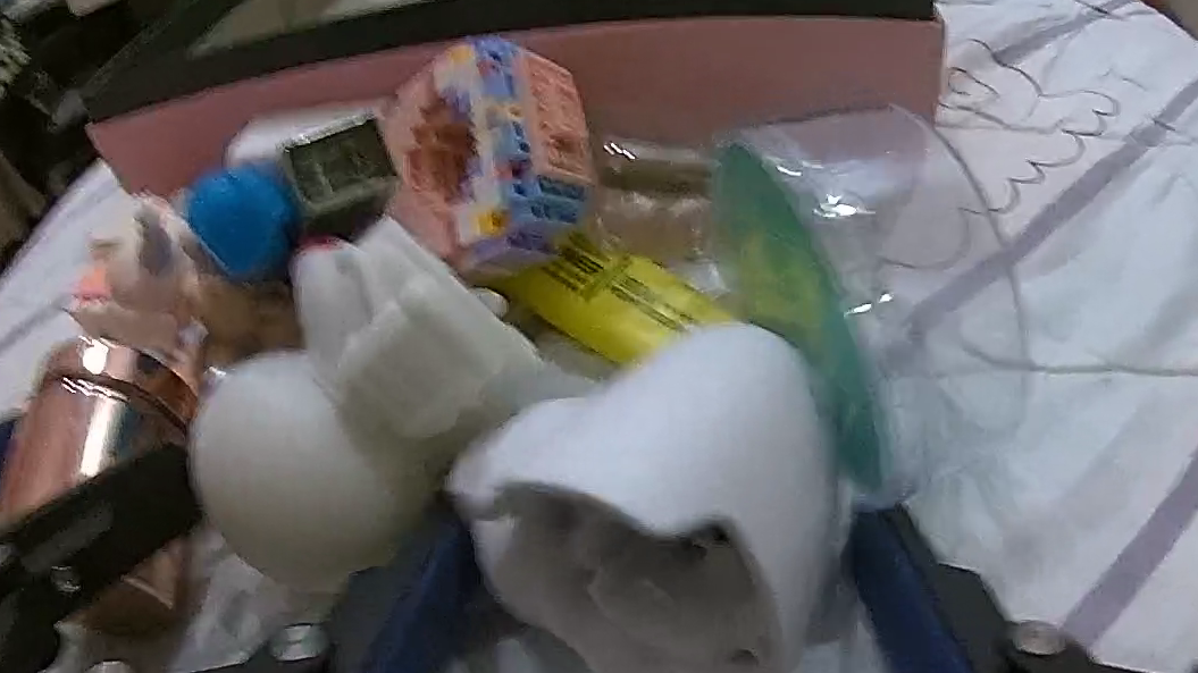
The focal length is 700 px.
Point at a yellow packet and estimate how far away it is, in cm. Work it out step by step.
Pixel: (619, 300)
Edges: (583, 350), (639, 256)
Size in the image = √((639 − 583)² + (350 − 256)²) = 109 px
Actual size ≈ 2.4 cm
Distance = focal length × actual size / size in the image = 700 × 2.4 / 109 = 15.4 cm
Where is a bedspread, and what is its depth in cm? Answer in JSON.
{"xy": [1187, 345], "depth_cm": 12.7}
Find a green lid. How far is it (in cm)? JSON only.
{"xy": [789, 277], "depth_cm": 10.7}
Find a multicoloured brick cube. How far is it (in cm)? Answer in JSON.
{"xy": [494, 152], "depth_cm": 12.5}
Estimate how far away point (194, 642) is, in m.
0.106
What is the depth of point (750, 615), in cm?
9.2
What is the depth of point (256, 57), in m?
0.168
